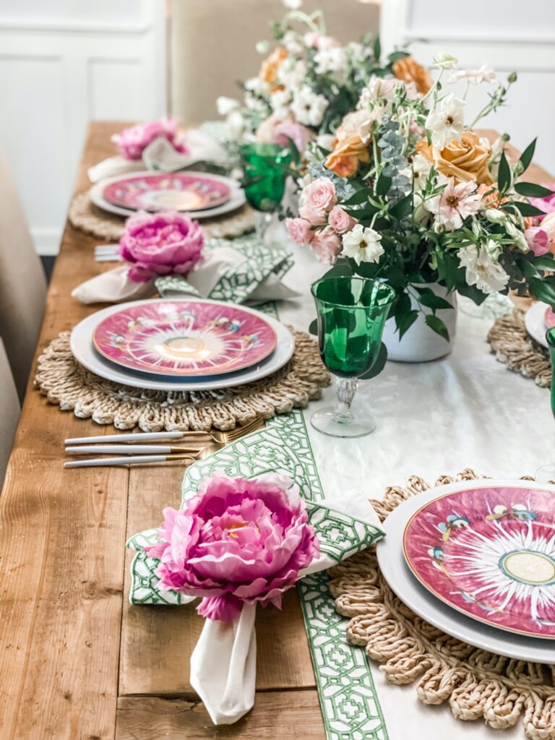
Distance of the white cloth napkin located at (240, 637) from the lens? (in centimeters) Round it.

About 127 centimeters.

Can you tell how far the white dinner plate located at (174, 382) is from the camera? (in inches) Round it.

67 inches, roughly.

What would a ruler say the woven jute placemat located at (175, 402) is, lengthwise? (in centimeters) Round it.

Approximately 34 centimeters.

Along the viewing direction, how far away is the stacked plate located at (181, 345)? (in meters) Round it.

Roughly 1.81 meters from the viewpoint.

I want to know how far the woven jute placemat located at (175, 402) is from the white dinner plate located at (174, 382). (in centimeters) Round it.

My estimate is 3 centimeters.

